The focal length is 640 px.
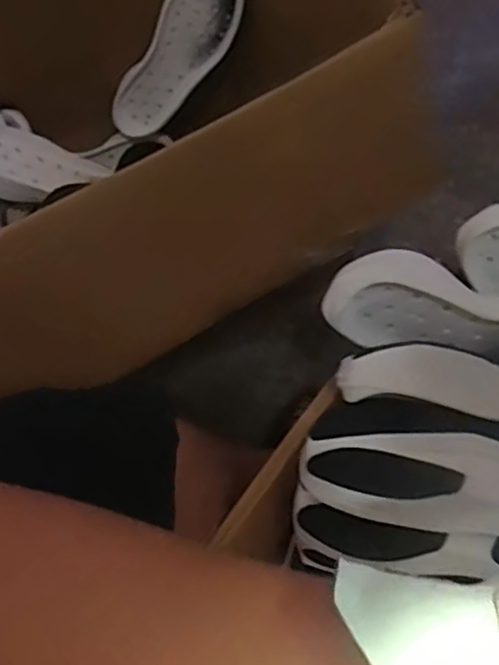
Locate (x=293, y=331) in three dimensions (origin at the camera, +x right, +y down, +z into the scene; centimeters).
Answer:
(6.3, -0.2, 92.3)

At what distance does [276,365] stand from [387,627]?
2.438 feet

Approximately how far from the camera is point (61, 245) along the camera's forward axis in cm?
45.9

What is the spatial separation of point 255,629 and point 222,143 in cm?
35.8

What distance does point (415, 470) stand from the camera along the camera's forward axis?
0.454m

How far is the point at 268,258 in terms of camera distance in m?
0.561

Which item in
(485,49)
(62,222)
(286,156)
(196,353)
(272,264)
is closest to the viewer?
(62,222)

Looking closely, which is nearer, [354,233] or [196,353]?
[354,233]

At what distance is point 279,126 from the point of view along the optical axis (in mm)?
497

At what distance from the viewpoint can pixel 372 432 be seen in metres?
0.472

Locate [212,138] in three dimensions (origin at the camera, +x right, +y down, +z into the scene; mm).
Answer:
(-28, -143, 474)

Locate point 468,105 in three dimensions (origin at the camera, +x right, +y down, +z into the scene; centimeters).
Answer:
(39.4, -40.8, 116.5)

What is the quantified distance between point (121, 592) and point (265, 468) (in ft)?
1.008

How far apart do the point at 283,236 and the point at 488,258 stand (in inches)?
7.29

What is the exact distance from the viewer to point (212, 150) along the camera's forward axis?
477mm

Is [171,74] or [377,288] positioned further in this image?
[171,74]

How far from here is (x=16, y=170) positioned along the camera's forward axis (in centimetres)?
81.5

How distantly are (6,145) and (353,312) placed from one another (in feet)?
1.740

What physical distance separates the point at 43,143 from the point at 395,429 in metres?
0.613

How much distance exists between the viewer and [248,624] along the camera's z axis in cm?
21.4

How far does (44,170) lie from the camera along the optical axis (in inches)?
32.86

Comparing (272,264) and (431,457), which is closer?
(431,457)

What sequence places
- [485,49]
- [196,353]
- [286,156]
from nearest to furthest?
[286,156], [196,353], [485,49]
